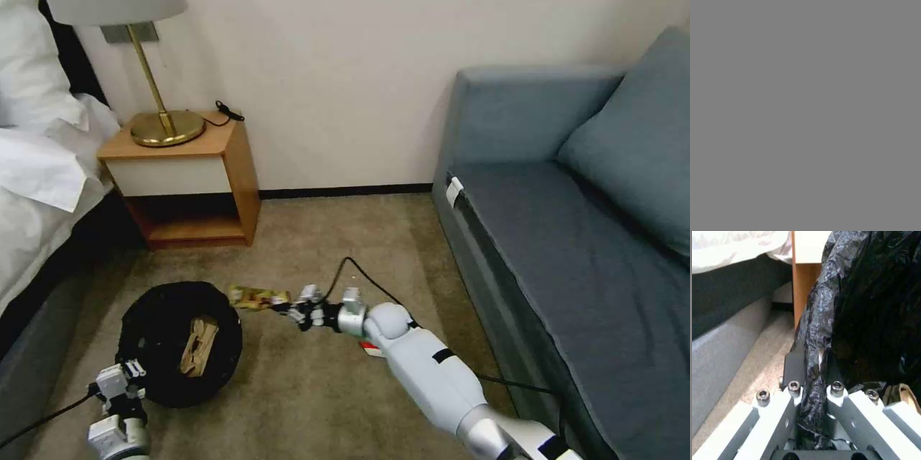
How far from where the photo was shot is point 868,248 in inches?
5.46

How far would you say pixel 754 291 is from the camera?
22.20 inches

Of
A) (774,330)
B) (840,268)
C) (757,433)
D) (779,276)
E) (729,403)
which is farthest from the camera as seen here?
(774,330)

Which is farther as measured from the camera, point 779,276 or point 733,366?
point 779,276

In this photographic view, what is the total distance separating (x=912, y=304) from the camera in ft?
0.622

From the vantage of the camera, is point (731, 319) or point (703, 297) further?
point (731, 319)

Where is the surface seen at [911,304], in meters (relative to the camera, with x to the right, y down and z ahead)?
(0.120, -0.036, 0.190)

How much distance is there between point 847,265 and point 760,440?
0.107 meters

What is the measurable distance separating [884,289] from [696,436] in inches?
19.13

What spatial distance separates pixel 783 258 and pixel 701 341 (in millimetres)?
423

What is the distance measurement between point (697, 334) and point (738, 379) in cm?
21.7

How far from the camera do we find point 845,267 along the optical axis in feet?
0.394

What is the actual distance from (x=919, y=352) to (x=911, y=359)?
0.011 meters

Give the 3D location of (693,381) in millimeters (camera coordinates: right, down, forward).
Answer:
(-285, 68, 368)

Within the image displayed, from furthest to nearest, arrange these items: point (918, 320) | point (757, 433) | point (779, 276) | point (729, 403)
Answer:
point (779, 276), point (729, 403), point (918, 320), point (757, 433)

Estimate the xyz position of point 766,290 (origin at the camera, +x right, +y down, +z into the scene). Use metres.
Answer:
(-0.169, -0.174, 0.652)

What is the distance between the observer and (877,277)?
0.167m

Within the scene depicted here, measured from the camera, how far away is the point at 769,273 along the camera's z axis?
63.7 centimetres

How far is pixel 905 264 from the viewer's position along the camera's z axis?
6.50 inches

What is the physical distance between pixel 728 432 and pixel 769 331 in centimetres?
81.4

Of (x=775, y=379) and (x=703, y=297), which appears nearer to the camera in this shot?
(x=703, y=297)

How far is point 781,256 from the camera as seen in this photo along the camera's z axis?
2.130 ft

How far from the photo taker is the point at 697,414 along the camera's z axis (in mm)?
386
